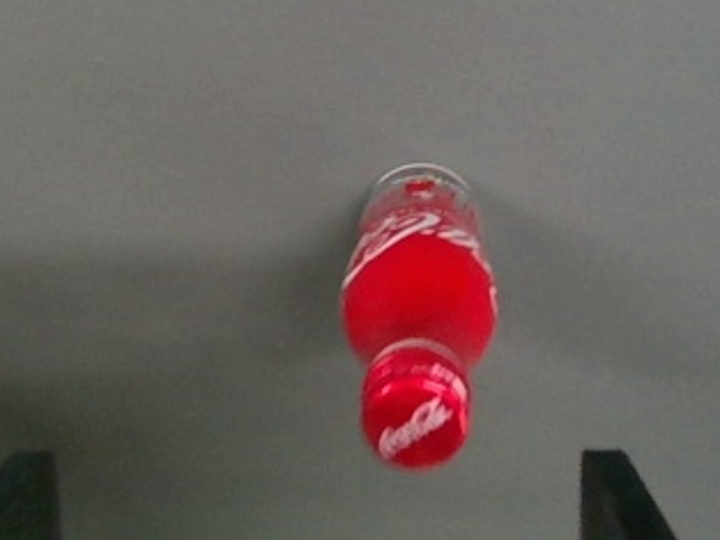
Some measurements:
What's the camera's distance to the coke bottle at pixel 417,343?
Depth: 22.6 cm.
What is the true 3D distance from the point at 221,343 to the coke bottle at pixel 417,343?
Around 20.9 cm, point to point.
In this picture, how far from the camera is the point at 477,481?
The point at 477,481 sits about 43.7 cm away.
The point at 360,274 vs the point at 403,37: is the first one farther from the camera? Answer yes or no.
No.
